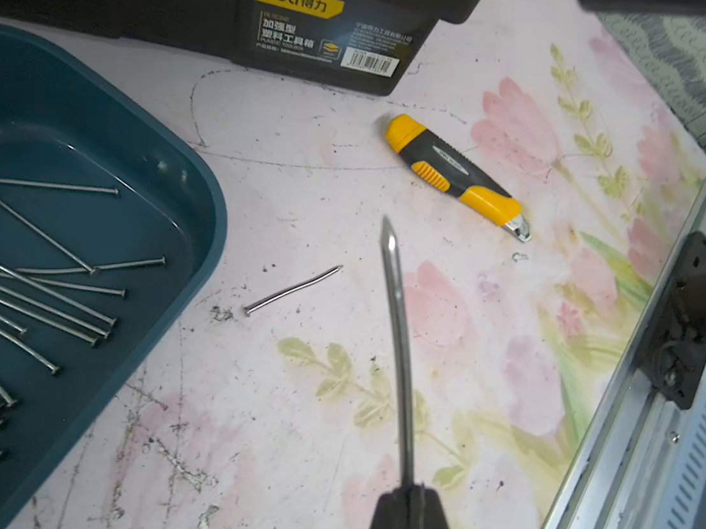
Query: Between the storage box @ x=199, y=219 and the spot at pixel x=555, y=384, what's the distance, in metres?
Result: 0.299 m
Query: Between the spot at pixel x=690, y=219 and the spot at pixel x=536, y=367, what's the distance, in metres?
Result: 0.309 m
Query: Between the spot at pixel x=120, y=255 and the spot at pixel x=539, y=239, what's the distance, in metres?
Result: 0.332 m
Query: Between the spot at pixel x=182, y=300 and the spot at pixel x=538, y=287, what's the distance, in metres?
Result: 0.292 m
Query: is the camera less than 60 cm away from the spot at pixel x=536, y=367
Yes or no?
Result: yes
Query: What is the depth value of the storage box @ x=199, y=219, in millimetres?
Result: 270 mm
